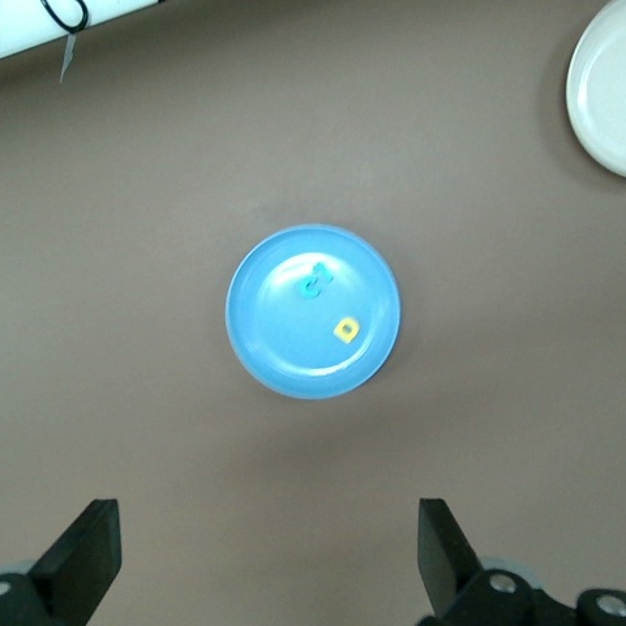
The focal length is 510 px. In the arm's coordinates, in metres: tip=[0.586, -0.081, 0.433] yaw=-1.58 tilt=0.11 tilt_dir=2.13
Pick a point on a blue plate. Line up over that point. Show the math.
Blue plate: pixel (314, 296)
Where the gripper would land: (329, 316)
Gap right in the picture ≈ -0.016 m
Gap up in the picture ≈ 0.023 m
Picture right, in the arm's axes = (cos(yaw), sin(yaw)) = (cos(-1.58), sin(-1.58)) = (-0.009, -1.000)
Picture up, in the arm's axes = (-sin(yaw), cos(yaw)) = (1.000, -0.009)
Move = gap right × picture right + gap up × picture up = -0.016 × (-0.009, -1.000) + 0.023 × (1.000, -0.009) = (0.023, 0.016) m
Goal = tip + move = (0.586, -0.081) + (0.023, 0.016) = (0.609, -0.065) m
Distance to move = √(0.023² + 0.016²) = 0.028 m
Lined up before moving (within 0.02 m)? 0.028 ≥ 0.02, so no
